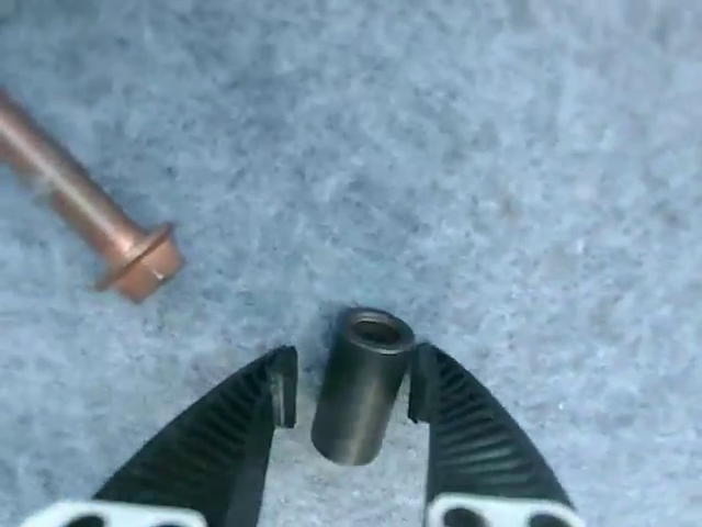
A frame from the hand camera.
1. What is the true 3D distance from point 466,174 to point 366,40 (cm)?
3.2 centimetres or so.
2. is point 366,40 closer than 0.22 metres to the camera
Yes.
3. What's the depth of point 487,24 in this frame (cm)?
That's 9.0 centimetres.
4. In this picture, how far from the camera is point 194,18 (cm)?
9.0 centimetres or so.
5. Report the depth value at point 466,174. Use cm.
Approximately 10.2 centimetres.
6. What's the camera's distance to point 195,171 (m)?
About 0.102 metres from the camera.
